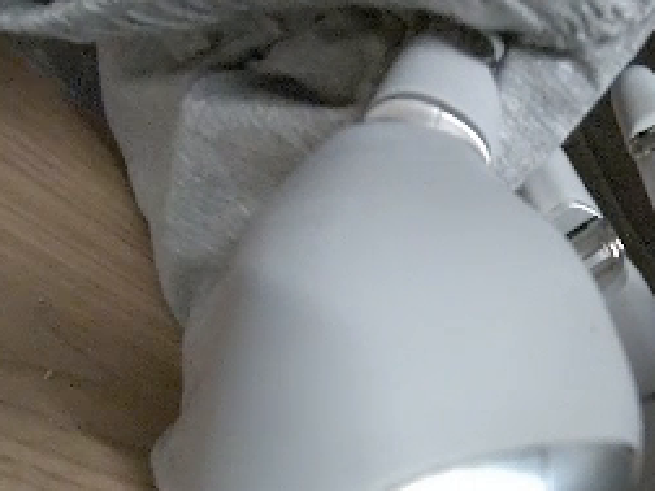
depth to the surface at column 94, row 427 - 24 cm
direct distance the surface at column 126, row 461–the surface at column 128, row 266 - 7 cm
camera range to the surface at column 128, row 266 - 26 cm
